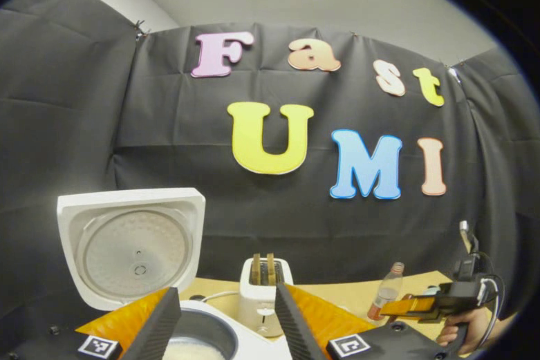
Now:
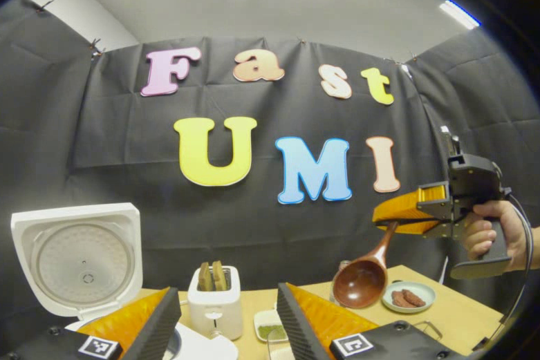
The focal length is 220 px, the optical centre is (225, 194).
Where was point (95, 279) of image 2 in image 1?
[147, 271]
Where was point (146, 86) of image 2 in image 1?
[197, 67]
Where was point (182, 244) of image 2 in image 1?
[227, 233]
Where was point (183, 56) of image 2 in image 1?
[235, 40]
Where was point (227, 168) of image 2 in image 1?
[282, 157]
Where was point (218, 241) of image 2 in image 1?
[266, 232]
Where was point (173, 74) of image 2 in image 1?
[225, 57]
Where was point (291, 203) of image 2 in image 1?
[343, 198]
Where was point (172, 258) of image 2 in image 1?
[213, 246]
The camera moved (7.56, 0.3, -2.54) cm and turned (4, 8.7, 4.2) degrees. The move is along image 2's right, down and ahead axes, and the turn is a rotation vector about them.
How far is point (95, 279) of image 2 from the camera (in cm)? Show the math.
In image 1: (147, 271)
Lens distortion: too large to triangulate
Depth ≈ 35.6 cm
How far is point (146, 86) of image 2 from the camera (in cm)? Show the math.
In image 1: (197, 67)
Lens distortion: too large to triangulate
Depth ≈ 89.6 cm
